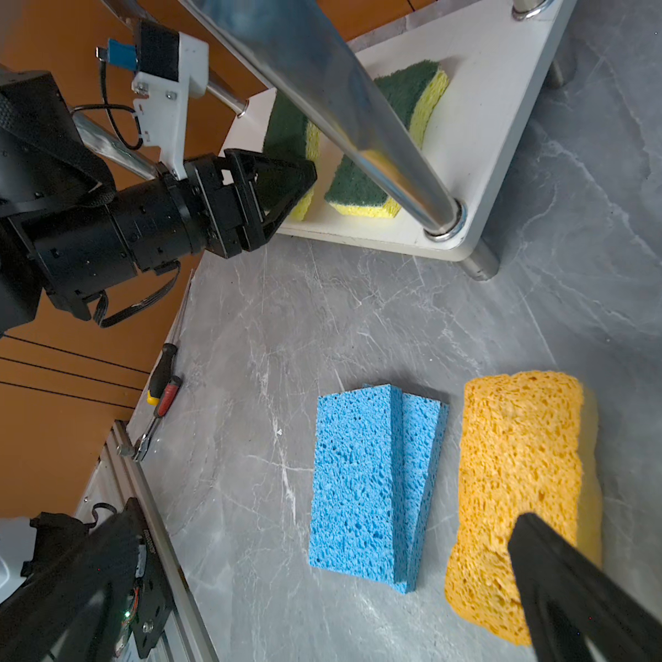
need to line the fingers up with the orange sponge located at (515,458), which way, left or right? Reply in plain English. For alignment with the orange sponge located at (515,458), the direction of travel is right.
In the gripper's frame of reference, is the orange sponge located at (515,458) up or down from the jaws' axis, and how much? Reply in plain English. In the tool frame, the vertical correction needed to align with the orange sponge located at (515,458) is 4.6 centimeters down.
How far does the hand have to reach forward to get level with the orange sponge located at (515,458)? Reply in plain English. In the gripper's forward direction, the gap from the tips to the orange sponge located at (515,458) measures 6.7 centimeters.
